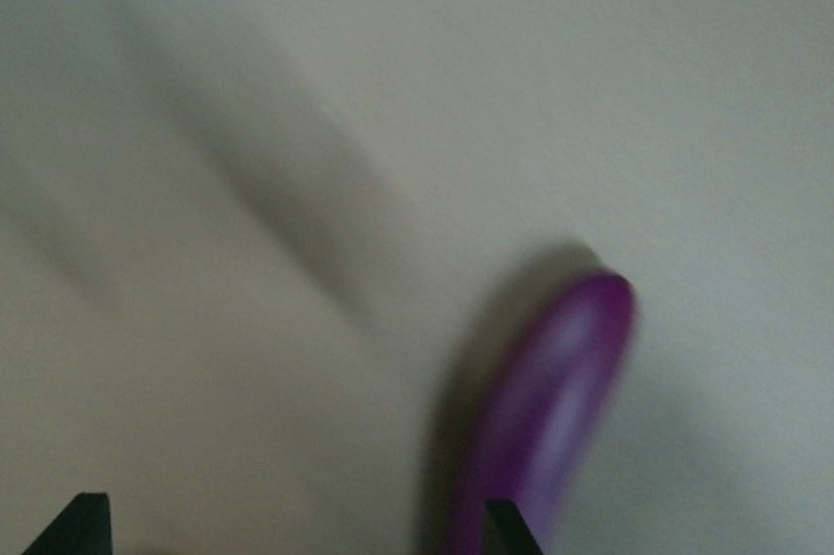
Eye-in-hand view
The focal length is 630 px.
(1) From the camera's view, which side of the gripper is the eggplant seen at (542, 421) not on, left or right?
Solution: Left.
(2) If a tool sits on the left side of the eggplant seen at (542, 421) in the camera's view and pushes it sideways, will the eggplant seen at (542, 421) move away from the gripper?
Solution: Yes.
